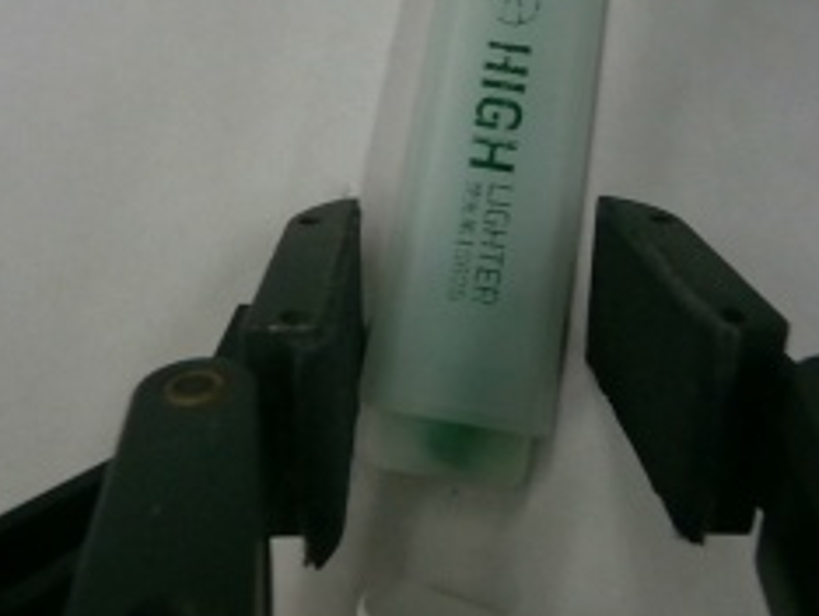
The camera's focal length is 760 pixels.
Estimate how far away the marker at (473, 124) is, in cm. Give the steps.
Physical span ≈ 2.4 cm
Opposite edges: (414, 116), (584, 139)
Apparent span = √((584 - 414)² + (139 - 116)²) = 172 px
Distance = focal length × physical span / apparent span = 760 × 2.4 / 172 = 10.6 cm
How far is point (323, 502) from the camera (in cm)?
6.9
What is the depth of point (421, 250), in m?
0.100
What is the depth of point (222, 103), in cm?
12.0
